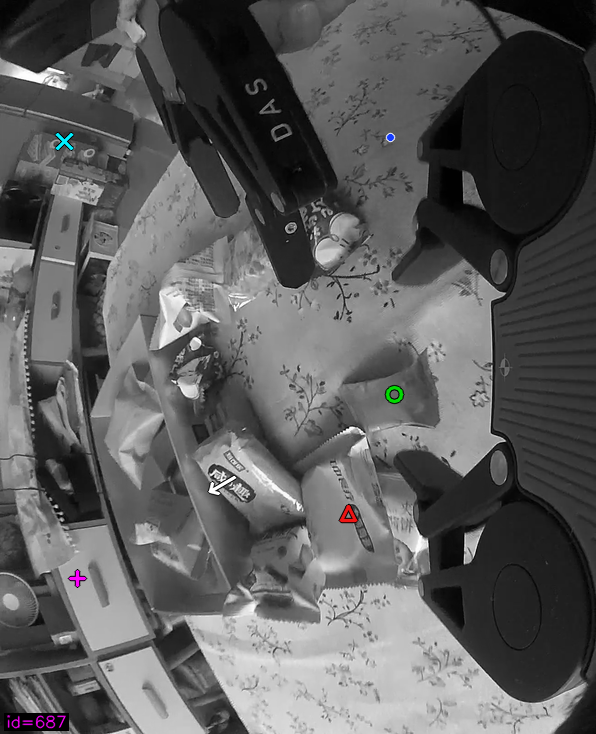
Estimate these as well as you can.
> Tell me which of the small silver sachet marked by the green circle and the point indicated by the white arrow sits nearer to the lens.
small silver sachet marked by the green circle
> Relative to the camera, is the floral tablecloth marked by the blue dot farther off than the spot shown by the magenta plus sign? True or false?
False.
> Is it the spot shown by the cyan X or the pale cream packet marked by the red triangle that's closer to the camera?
pale cream packet marked by the red triangle
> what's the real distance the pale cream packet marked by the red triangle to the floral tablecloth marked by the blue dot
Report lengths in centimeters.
22.5
